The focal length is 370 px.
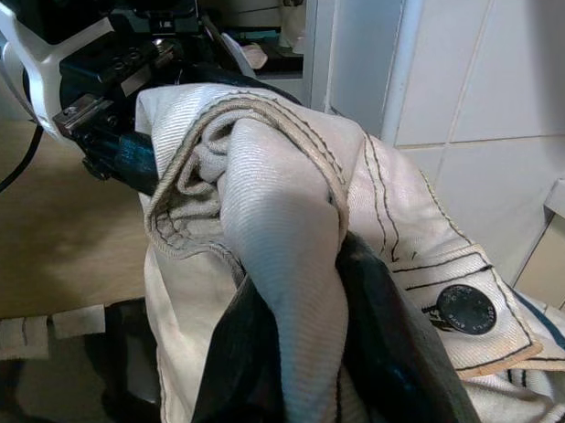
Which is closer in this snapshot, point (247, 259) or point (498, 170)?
point (247, 259)

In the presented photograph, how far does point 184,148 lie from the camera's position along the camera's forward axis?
93mm

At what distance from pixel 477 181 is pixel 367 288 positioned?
300 millimetres

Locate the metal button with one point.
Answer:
(464, 309)

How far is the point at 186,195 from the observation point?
10.7cm

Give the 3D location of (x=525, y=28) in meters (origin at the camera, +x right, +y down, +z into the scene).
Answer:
(0.166, -0.125, 0.252)

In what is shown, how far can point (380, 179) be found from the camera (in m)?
0.116

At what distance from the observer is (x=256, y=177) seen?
0.069m

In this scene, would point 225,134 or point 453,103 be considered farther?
point 453,103

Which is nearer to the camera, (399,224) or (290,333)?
(290,333)

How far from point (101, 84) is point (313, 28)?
0.286 m

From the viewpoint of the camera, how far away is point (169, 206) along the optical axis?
11.2 centimetres

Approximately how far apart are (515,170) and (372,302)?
31.9 centimetres

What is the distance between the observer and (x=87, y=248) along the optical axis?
0.485 m

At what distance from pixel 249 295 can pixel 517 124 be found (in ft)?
1.020

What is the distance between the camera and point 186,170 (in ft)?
0.321

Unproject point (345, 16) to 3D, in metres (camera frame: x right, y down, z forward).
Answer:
(0.055, -0.170, 0.321)

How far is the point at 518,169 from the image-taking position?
12.47 inches
